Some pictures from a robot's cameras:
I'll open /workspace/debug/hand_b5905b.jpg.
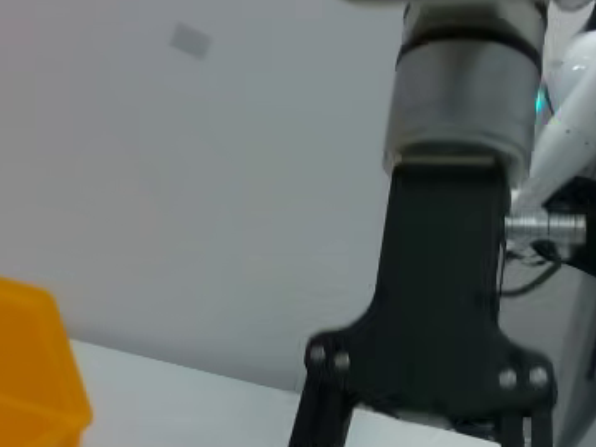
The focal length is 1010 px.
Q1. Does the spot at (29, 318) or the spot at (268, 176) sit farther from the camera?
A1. The spot at (268, 176)

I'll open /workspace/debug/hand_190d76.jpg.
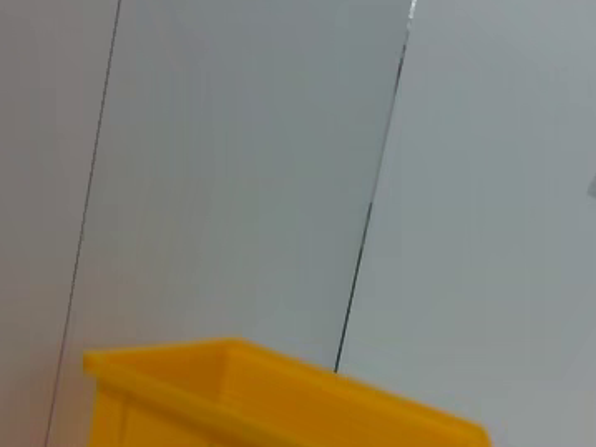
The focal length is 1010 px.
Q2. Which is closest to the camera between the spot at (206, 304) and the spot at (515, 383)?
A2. The spot at (206, 304)

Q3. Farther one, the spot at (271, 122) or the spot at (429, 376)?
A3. The spot at (429, 376)

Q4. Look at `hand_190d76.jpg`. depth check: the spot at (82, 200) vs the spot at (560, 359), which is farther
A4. The spot at (560, 359)

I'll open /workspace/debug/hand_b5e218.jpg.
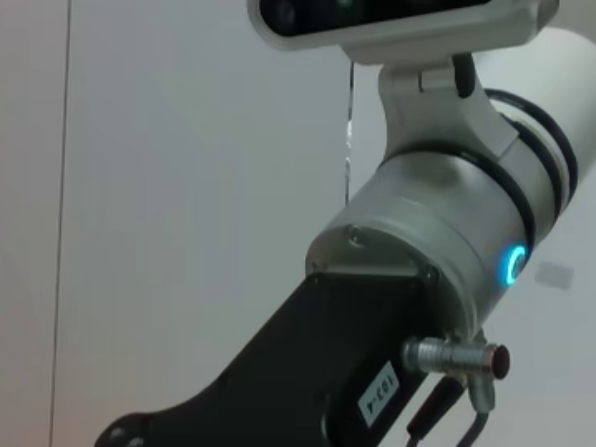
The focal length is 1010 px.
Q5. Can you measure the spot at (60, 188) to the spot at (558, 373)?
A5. 49.4 centimetres

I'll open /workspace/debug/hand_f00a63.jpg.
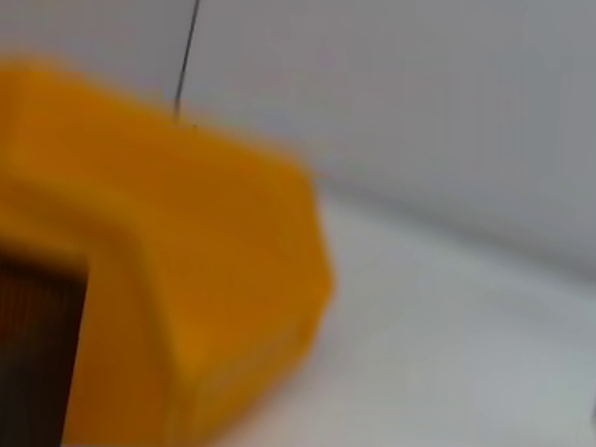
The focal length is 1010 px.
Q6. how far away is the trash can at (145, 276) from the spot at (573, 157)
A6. 47.0 centimetres

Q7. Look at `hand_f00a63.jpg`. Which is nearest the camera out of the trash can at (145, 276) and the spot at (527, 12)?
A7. The trash can at (145, 276)

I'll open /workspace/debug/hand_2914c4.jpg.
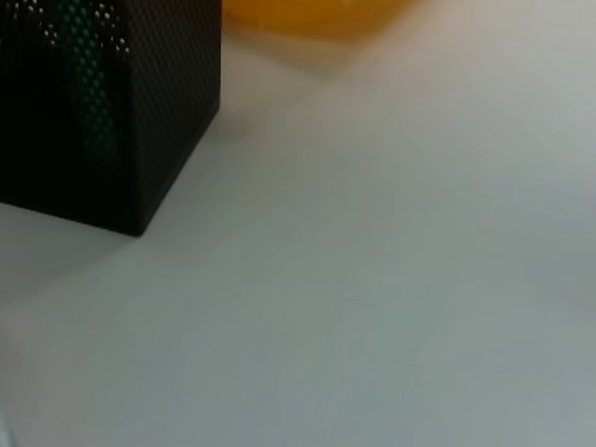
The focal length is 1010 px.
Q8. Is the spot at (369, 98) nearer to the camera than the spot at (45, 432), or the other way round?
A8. The spot at (45, 432)

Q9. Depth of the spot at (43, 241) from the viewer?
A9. 28.6 centimetres

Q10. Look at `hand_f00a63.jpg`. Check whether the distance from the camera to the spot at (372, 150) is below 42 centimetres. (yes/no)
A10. No

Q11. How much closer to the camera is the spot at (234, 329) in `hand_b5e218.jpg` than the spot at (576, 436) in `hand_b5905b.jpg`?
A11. 134.2 centimetres

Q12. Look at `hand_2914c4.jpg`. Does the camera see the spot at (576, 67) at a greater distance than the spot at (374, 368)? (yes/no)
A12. Yes

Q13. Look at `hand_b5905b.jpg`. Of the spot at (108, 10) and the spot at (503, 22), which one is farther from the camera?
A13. The spot at (108, 10)

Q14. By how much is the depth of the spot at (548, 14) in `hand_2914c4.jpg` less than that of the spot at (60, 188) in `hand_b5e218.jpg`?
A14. 24.0 centimetres

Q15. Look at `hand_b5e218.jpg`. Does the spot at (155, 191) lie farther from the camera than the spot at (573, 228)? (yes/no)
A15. No

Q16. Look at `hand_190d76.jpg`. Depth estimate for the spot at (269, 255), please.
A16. 79.8 centimetres

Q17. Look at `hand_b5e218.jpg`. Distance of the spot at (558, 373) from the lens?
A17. 91.2 centimetres

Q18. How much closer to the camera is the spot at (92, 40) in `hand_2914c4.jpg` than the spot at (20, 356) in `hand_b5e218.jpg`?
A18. 35.8 centimetres

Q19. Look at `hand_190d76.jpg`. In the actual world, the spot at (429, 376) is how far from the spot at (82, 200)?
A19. 45.6 centimetres

